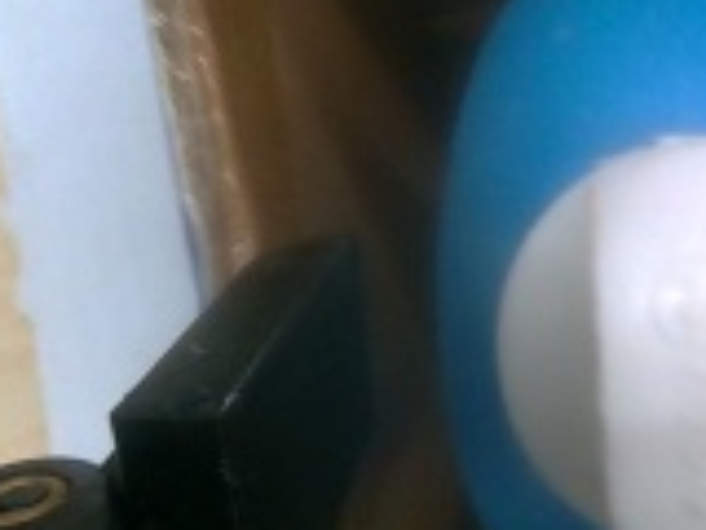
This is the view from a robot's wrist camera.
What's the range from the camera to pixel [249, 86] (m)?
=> 0.125
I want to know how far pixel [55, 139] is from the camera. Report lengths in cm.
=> 31.6
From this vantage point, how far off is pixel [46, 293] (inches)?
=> 12.6
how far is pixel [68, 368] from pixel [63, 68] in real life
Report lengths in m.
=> 0.091
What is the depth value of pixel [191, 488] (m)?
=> 0.072
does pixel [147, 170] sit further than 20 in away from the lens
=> No
